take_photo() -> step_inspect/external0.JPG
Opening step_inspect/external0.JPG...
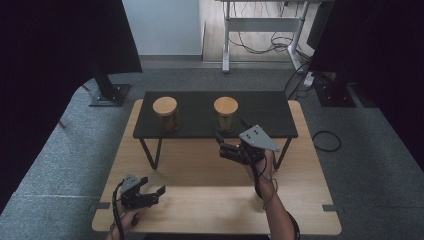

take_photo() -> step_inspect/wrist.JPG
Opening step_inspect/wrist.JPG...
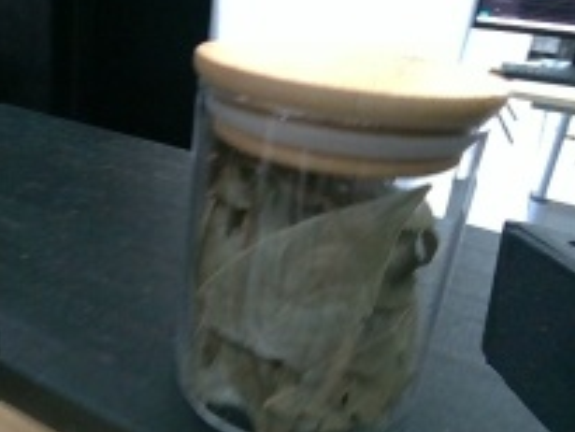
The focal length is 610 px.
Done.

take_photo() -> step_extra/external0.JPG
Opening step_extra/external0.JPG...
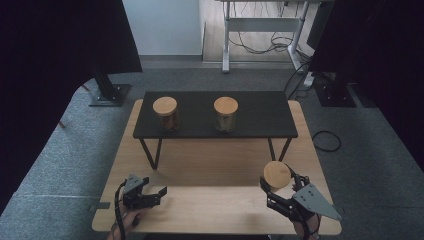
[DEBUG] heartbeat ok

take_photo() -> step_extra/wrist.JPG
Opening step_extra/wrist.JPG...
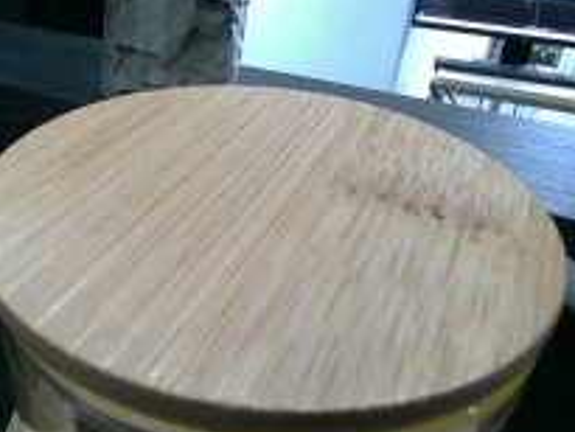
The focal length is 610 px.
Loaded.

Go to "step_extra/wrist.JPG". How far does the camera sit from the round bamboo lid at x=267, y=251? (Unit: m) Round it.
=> 0.07
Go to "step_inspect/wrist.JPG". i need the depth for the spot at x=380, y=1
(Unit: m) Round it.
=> 1.69
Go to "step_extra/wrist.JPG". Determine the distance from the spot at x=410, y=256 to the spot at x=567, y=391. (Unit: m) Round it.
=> 0.03
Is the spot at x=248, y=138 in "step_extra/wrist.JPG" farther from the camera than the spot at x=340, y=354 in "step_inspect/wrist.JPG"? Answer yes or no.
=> No.
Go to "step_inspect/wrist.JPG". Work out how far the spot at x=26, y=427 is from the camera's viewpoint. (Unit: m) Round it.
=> 0.41
